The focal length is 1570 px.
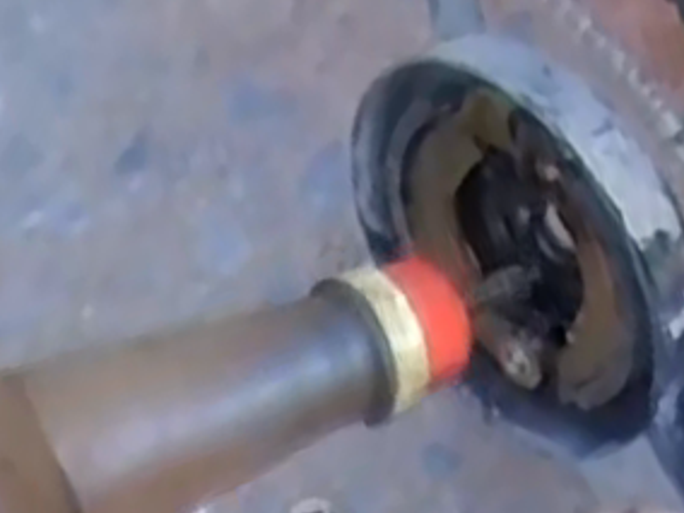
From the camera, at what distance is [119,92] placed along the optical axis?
57.1 centimetres

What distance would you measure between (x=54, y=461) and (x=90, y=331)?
0.236 m

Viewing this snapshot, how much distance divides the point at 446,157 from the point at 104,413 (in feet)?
0.380

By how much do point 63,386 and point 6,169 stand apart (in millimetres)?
261

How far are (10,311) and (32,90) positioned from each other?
83 mm

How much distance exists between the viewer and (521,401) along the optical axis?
1.339 feet

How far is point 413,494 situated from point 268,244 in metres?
0.101

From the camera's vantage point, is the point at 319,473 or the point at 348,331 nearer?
the point at 348,331

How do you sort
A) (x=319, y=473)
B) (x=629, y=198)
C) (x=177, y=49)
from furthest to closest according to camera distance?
(x=177, y=49), (x=319, y=473), (x=629, y=198)

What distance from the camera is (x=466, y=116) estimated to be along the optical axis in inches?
14.80

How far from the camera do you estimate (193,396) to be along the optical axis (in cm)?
32.2

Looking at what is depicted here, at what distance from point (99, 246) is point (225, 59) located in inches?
3.29

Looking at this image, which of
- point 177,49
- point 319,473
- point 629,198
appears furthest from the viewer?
point 177,49

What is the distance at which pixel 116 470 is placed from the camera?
0.311m

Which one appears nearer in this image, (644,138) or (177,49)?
(644,138)

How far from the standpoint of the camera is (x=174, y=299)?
53.9 cm

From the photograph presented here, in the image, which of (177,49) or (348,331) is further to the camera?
(177,49)

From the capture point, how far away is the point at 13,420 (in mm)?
304

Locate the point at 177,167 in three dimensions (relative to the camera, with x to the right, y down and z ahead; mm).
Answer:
(-57, -31, 557)

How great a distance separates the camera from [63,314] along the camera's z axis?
0.540 m

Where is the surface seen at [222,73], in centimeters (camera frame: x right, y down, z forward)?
(-4.2, -6.6, 57.3)

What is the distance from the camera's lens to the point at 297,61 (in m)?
0.572

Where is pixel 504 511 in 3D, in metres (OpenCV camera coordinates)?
(0.051, 0.081, 0.496)
